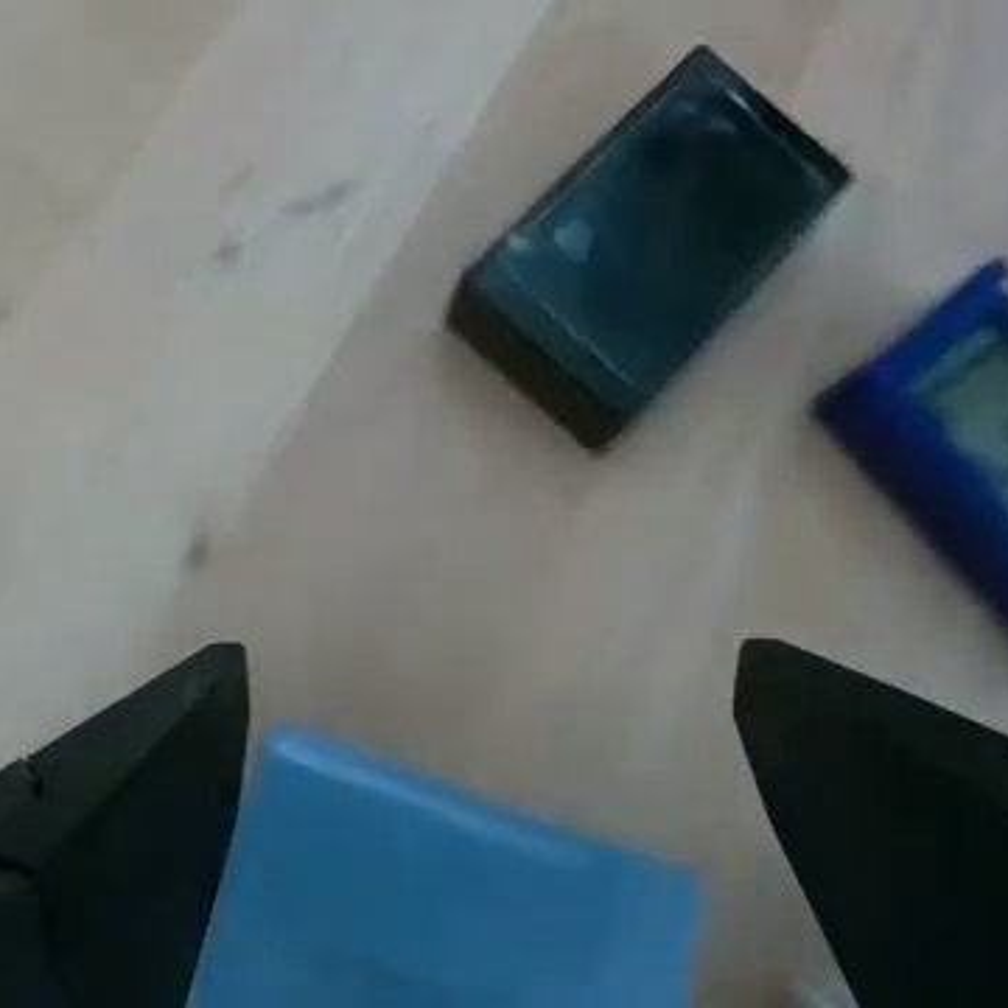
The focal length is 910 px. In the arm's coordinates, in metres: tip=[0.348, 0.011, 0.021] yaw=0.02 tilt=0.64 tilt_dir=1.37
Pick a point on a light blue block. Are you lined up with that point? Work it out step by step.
Light blue block: pixel (441, 897)
Going straight down, the gripper lands at: (445, 689)
Gap right in the image ≈ -0.006 m
Gap up in the image ≈ -0.025 m
Image right, in the arm's axes = (cos(yaw), sin(yaw)) = (cos(0.02), sin(0.02)) = (1.000, 0.020)
Image up, in the arm's axes = (-sin(yaw), cos(yaw)) = (-0.020, 1.000)
Move = gap right × image right + gap up × image up = -0.006 × (1.000, 0.020) + (-0.025) × (-0.020, 1.000) = (-0.005, -0.025) m
New position = tip + move = (0.348, 0.011) + (-0.005, -0.025) = (0.343, -0.014) m
Distance to move = √((-0.005)² + (-0.025)²) = 0.025 m
Lined up (within 0.02 m)? 0.025 ≥ 0.02, so no
